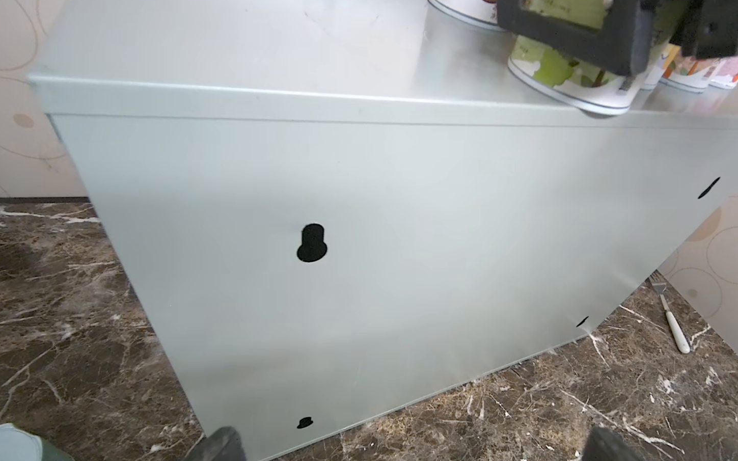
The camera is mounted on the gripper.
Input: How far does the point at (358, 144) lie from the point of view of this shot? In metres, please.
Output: 0.142 metres
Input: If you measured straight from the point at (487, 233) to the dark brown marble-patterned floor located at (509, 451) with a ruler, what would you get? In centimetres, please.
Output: 30.3 centimetres
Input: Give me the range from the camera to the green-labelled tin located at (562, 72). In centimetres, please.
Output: 16.7 centimetres
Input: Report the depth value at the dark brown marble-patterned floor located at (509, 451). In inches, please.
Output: 14.7 inches
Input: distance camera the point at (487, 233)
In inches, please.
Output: 8.4 inches
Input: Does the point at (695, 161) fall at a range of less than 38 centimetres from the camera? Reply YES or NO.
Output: YES
